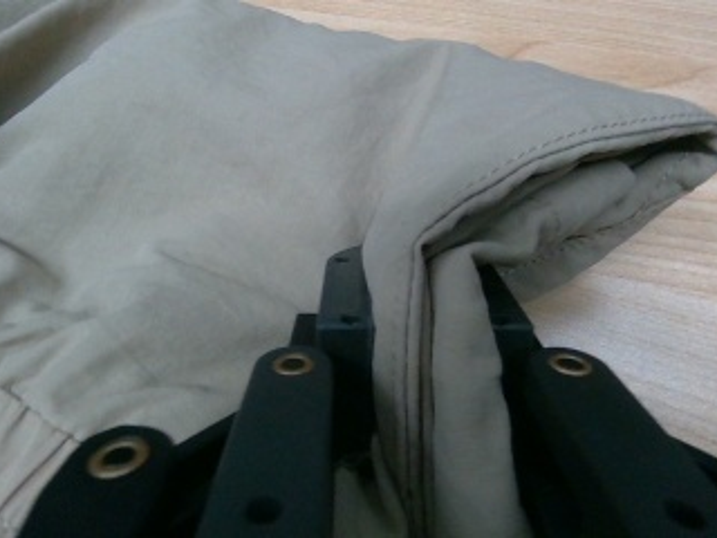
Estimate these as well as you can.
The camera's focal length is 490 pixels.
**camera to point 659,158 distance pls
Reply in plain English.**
Around 8.9 cm.

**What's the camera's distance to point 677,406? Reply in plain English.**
It's about 10.6 cm away.

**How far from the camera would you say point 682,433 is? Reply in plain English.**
About 10.3 cm from the camera.

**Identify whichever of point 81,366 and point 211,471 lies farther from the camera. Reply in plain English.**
Point 81,366, it's more distant.

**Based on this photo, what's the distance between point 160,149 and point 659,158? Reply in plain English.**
My estimate is 11.3 cm.

